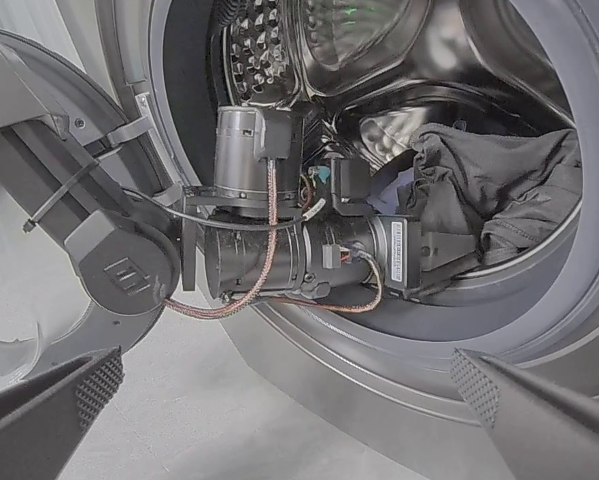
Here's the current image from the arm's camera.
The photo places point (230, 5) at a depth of 0.220 metres.
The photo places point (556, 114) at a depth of 0.323 metres.
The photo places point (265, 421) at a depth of 0.581 metres.
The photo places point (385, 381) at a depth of 0.310 metres.
